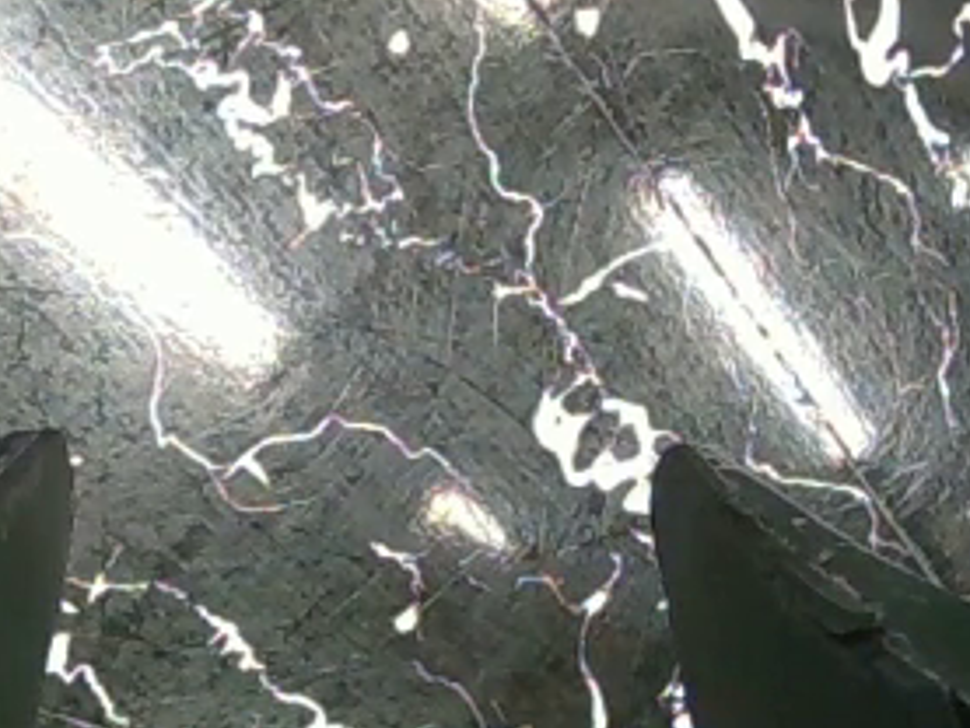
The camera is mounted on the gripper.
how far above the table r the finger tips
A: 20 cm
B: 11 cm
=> B
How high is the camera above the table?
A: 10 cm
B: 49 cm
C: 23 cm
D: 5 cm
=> C
